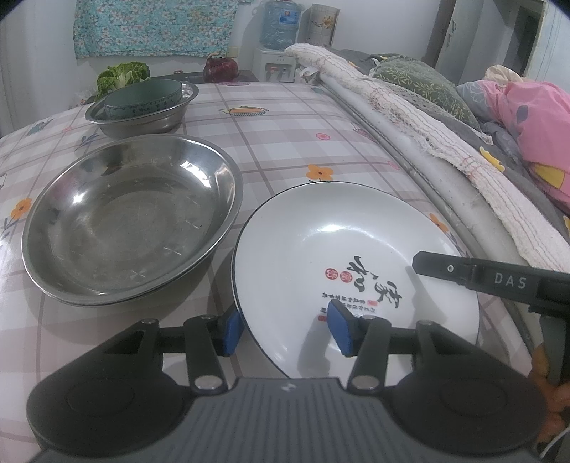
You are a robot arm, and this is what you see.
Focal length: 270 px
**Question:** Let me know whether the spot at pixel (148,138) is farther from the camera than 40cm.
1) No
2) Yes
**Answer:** 1) No

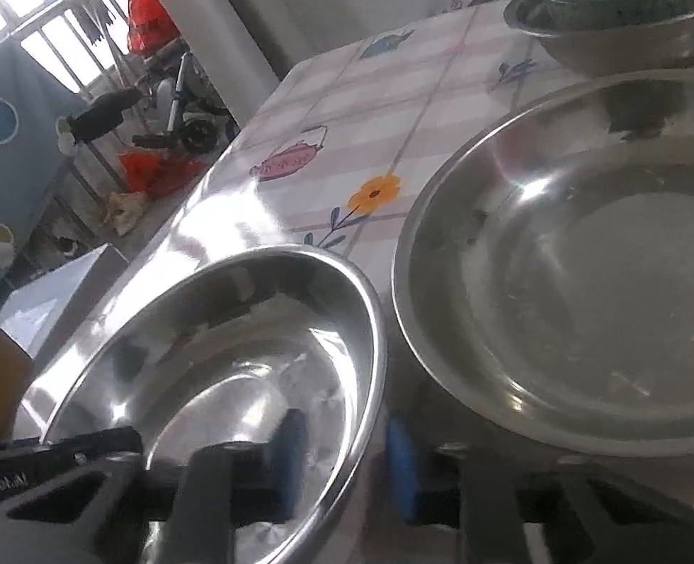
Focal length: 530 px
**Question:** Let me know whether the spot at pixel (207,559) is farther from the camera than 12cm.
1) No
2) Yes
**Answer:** 1) No

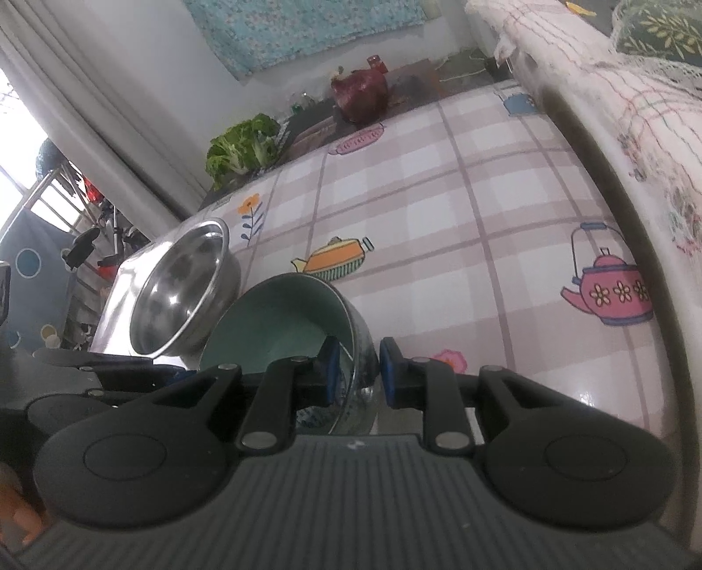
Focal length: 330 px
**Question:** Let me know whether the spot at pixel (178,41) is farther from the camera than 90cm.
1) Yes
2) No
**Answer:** 1) Yes

